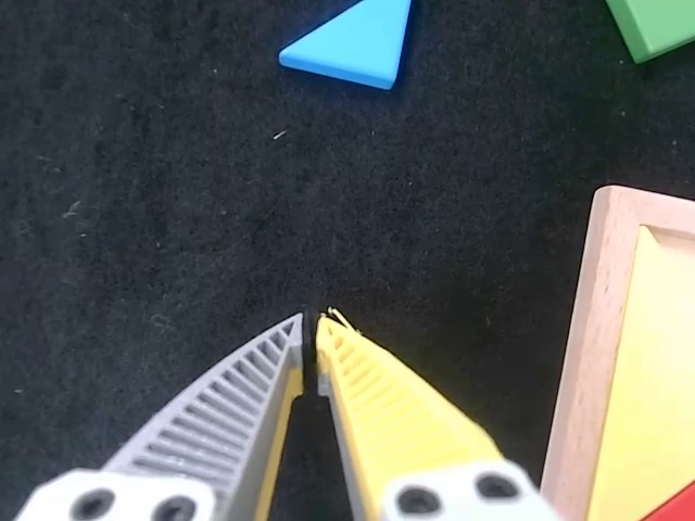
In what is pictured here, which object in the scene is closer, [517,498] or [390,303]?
[517,498]

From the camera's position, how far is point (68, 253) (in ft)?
0.45

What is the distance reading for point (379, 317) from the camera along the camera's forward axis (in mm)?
142

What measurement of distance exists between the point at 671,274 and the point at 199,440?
0.445 feet

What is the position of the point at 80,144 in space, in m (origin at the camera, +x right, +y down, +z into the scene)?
(-0.072, -0.031, 0.140)

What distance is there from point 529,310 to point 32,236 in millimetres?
143

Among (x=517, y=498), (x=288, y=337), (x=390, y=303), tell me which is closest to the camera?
(x=517, y=498)

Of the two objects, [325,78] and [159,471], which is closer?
[159,471]

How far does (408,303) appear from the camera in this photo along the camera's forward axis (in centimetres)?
14.3

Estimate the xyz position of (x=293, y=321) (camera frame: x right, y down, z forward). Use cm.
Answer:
(-1.1, 1.7, 12.7)

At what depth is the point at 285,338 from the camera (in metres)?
0.12

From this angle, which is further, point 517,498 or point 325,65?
point 325,65

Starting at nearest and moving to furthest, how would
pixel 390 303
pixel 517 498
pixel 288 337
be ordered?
pixel 517 498 → pixel 288 337 → pixel 390 303

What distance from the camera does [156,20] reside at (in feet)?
0.47

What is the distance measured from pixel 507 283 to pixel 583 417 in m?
0.04

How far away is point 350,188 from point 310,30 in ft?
0.15

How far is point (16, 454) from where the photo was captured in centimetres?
13.5

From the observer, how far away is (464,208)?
0.476ft

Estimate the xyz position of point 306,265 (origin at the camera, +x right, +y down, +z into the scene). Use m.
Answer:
(-0.008, 0.003, 0.142)

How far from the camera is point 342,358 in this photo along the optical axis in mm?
114

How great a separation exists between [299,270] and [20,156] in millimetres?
84

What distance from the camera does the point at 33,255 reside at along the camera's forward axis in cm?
13.8

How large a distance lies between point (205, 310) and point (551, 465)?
0.11 m
